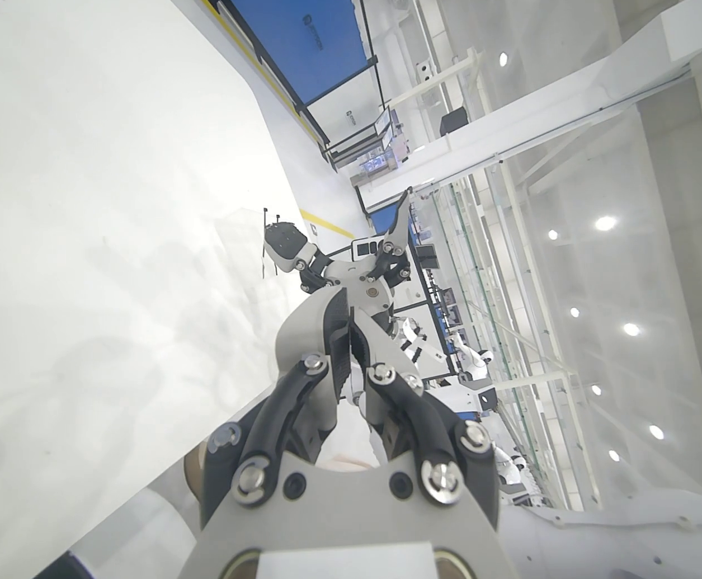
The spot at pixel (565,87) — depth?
281.6 cm
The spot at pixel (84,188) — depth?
19.4 cm
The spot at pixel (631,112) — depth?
257.2 cm
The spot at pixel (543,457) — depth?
427.5 cm
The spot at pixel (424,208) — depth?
476.4 cm
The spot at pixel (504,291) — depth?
455.4 cm
